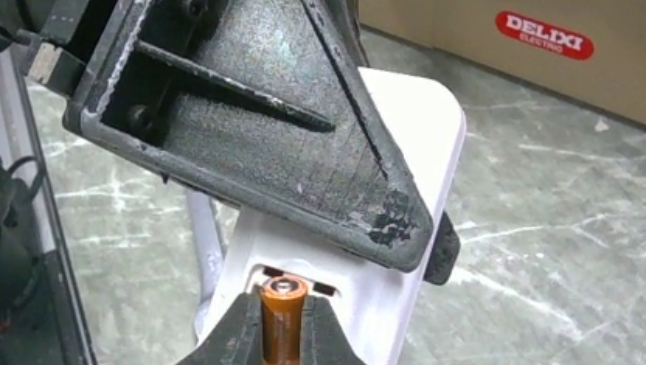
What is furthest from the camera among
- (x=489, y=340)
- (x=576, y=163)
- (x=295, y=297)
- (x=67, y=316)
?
(x=576, y=163)

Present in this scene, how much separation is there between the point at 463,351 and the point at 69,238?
0.321m

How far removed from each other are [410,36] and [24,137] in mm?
362

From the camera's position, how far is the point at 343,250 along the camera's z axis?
156 millimetres

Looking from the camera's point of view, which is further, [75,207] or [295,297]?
[75,207]

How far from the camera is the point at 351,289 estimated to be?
0.503 feet

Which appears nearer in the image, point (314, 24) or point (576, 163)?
point (314, 24)

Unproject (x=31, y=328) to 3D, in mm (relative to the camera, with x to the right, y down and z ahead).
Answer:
(-213, 107, 480)

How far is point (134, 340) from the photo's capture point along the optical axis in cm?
47.9

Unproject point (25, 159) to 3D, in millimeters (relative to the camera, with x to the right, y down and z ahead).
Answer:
(-263, -20, 590)

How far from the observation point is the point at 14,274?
1.547 ft

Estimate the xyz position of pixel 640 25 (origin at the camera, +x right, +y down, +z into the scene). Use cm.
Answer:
(21.4, -10.5, 46.5)

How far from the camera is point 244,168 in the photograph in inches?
6.18

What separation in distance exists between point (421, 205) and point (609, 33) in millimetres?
404

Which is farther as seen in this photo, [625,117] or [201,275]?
[625,117]

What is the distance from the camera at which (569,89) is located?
0.560m

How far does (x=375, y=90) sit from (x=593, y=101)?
0.441m

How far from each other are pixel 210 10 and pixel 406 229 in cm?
7.5

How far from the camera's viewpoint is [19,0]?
0.195 metres

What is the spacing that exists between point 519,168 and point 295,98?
0.412 metres

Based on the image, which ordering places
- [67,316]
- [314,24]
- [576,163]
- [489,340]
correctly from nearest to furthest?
[314,24] < [489,340] < [67,316] < [576,163]

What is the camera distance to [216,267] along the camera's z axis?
0.499 metres

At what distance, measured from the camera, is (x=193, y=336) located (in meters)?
0.476
